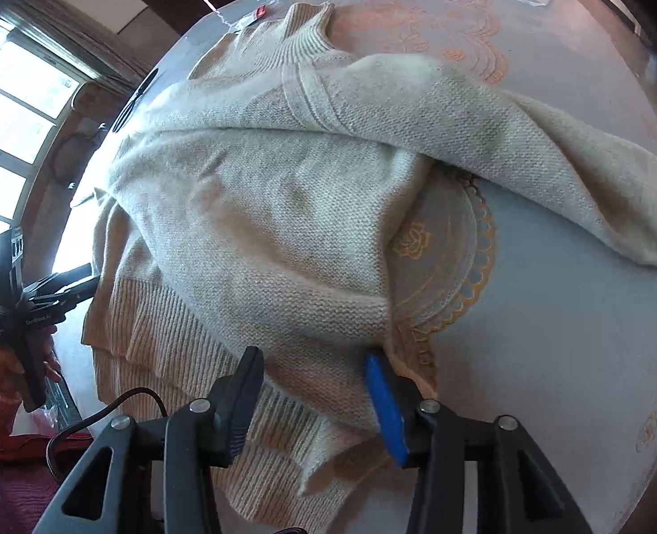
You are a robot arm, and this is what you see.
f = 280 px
Judge whether the surface at [489, 386] lies more than 2 inches away from the camera. Answer yes or no.
Answer: Yes.
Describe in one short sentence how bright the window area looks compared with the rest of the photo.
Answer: The window area is much brighter than the rest of the photo and looks overexposed.
What's the z-distance of the gold-patterned cover @ [542, 348] from the camera (inches)? No need to be exact.
Answer: It's roughly 4 inches from the lens.
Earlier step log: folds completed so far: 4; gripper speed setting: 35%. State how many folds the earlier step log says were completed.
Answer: 4 folds
What distance separates the surface at [424, 429] from the camera (inches)? No need to be exact.
Answer: It's about 3 inches away.
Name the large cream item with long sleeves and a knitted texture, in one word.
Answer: Sweater
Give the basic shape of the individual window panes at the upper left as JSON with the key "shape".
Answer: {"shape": "rectangular"}
Looking at this photo, what's the depth of the doubled ribbed hem @ [162, 325] (inches)? No need to be exact.
Answer: Looks like 7 inches.
